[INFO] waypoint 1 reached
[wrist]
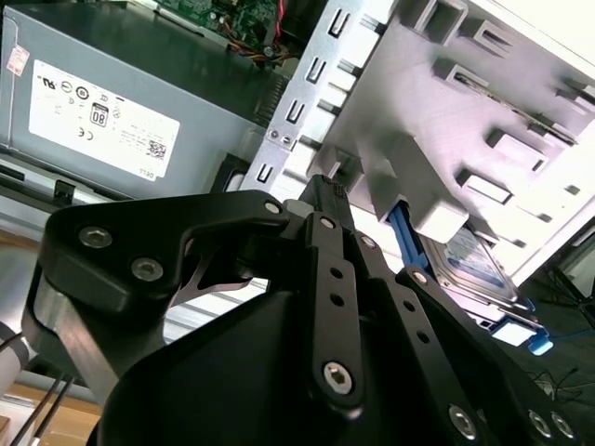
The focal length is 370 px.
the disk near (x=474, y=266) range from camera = 31.2 cm.
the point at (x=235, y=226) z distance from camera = 10.2 cm.
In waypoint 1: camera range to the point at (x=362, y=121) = 35.4 cm.
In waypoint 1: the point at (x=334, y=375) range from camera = 6.6 cm.
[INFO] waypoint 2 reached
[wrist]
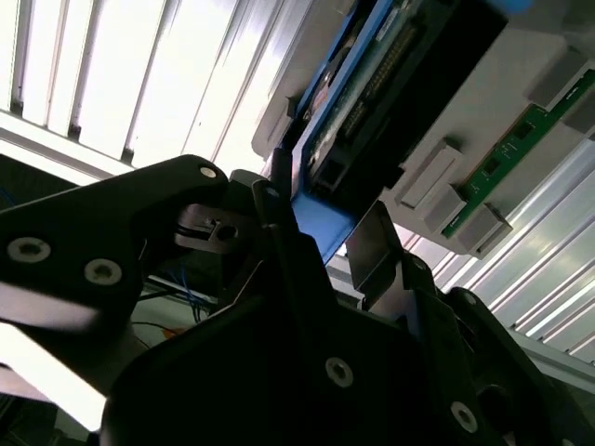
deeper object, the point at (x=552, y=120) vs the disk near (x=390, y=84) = The point at (x=552, y=120).
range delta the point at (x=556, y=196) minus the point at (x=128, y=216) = 21.3 cm.
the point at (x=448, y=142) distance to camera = 26.0 cm.
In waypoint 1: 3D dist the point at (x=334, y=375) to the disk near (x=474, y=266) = 28.5 cm.
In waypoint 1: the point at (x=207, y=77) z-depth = 22.9 cm.
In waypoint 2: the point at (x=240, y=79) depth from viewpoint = 24.8 cm.
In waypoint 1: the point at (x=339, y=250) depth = 10.9 cm.
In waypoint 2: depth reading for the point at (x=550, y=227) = 30.8 cm.
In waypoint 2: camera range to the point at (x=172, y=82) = 25.0 cm.
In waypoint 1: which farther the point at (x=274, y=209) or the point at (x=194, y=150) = The point at (x=194, y=150).
